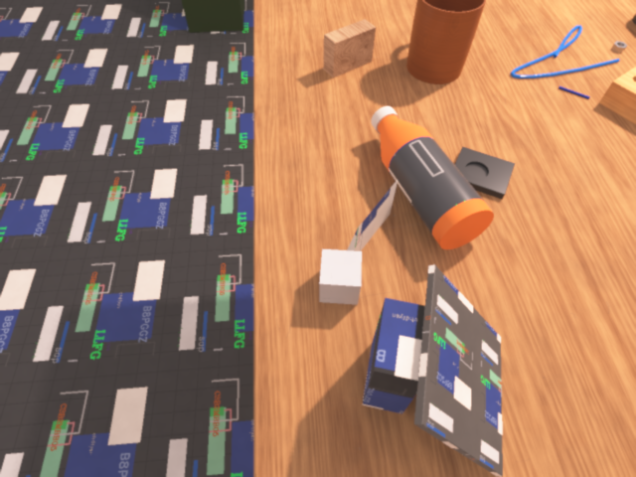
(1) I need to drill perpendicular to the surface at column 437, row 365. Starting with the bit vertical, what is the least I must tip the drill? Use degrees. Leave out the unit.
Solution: 50
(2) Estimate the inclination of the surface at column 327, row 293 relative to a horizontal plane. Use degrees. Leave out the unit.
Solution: 90
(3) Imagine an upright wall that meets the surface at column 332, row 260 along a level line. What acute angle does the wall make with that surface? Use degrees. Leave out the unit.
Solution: 90
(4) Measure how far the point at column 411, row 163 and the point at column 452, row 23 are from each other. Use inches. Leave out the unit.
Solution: 8
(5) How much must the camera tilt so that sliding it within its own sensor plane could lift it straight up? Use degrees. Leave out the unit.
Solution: 56
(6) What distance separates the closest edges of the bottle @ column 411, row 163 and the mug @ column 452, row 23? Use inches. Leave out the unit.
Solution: 5
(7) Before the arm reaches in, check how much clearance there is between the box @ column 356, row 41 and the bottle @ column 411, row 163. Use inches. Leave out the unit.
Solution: 5
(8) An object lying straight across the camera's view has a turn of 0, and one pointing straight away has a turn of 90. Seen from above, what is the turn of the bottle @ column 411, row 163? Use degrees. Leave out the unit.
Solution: 67
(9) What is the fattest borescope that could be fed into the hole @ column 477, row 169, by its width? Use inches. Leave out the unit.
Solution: 1
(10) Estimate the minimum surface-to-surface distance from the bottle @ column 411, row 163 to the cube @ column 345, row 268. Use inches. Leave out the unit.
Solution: 3
